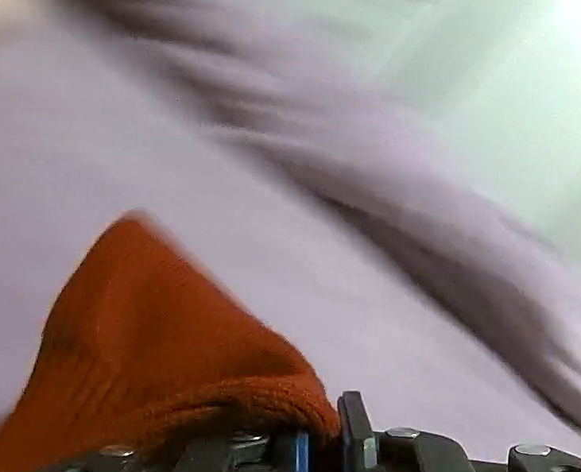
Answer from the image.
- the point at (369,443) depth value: 0.11 metres.
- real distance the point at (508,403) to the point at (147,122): 0.60 metres.
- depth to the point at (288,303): 0.59 metres.
